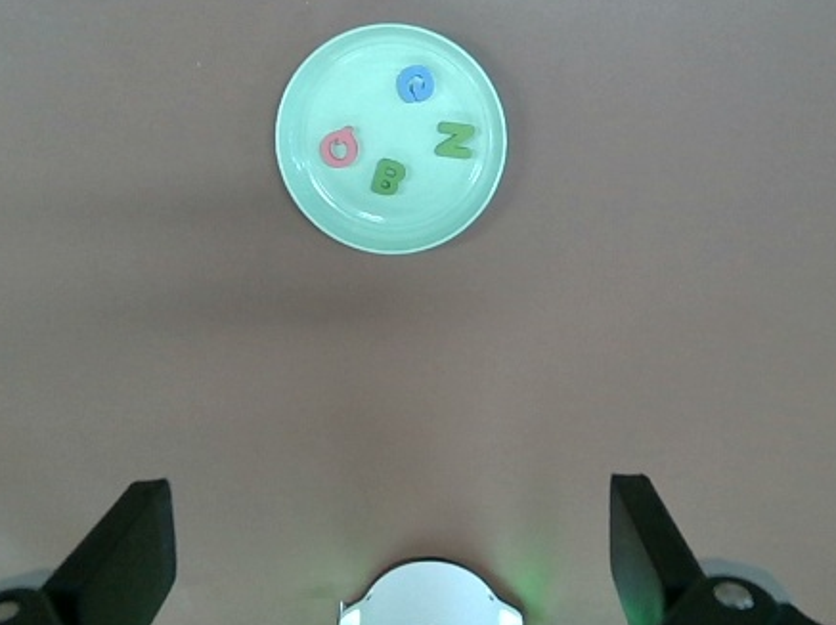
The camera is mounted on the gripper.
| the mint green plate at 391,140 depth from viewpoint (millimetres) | 656 |
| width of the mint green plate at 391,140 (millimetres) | 198 |
